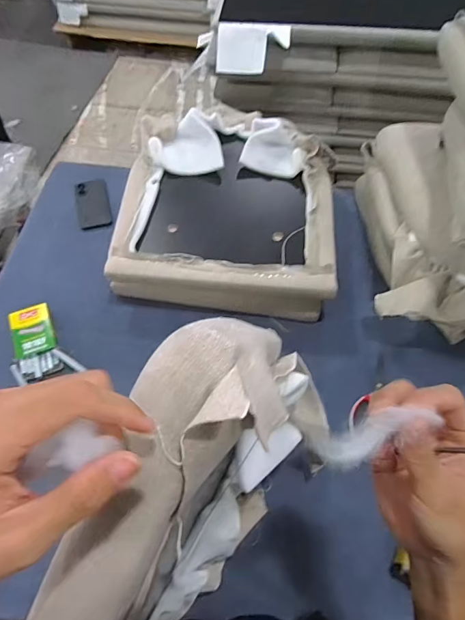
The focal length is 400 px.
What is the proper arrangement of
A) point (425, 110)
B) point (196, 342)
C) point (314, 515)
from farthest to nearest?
point (425, 110)
point (314, 515)
point (196, 342)

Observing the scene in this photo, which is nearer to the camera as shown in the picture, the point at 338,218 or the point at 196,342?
the point at 196,342

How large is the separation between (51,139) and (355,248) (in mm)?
2115

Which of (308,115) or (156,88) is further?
(156,88)

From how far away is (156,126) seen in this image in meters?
0.928

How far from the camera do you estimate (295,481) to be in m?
0.709

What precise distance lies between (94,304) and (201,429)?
29.07 inches

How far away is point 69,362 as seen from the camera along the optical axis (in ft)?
2.632

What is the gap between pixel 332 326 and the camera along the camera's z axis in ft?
2.926

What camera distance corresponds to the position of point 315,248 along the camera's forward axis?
81.3 centimetres

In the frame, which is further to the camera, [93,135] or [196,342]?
[93,135]

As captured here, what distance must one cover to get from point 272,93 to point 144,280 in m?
0.846

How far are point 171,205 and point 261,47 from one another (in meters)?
0.602

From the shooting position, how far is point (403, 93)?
1.242m

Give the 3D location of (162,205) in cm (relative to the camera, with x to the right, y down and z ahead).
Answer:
(-14.9, -22.5, 86.7)

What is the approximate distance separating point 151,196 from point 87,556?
28.77 inches

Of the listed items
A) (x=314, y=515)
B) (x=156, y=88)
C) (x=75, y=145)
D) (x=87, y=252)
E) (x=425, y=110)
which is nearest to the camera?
(x=314, y=515)

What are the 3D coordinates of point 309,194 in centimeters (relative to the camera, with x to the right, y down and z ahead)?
(16.7, -25.0, 87.6)

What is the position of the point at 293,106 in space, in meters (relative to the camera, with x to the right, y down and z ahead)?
(0.204, -0.675, 1.348)

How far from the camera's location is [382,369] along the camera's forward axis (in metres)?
0.825

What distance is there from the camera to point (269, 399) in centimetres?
27.4

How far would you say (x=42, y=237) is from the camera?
966 mm

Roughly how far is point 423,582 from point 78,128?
259.2cm
